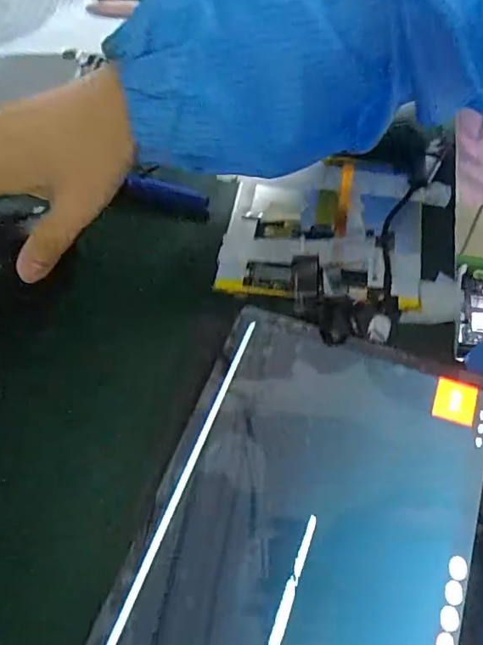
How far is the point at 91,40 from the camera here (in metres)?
0.49

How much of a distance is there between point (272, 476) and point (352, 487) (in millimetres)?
39

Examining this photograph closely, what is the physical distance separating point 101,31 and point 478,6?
13.97 inches

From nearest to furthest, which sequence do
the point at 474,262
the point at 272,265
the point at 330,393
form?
the point at 330,393
the point at 272,265
the point at 474,262

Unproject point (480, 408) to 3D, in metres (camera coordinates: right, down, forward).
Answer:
(0.125, 0.045, 0.245)

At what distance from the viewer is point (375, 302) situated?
30.9 cm

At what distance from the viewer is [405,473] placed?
239mm

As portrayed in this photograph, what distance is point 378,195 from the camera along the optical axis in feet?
1.16

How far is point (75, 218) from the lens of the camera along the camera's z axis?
0.981 feet

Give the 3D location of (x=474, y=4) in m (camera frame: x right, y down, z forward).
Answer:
(0.117, -0.157, 0.241)

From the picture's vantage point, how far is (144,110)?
0.883 ft

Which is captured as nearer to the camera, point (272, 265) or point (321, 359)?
point (321, 359)

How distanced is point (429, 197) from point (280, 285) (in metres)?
0.13

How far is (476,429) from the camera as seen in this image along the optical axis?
239 mm

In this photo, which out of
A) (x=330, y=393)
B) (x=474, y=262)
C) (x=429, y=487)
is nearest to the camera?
(x=429, y=487)

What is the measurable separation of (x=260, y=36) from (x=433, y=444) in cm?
21.8

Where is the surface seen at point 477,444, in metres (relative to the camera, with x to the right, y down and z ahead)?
(0.119, 0.061, 0.236)

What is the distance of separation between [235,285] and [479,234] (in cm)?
94.3

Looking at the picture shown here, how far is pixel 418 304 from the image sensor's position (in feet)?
1.00

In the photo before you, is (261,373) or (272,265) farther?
(272,265)

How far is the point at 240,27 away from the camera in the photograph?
25.3 cm

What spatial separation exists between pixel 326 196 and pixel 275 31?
124 mm

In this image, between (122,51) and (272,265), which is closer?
(122,51)
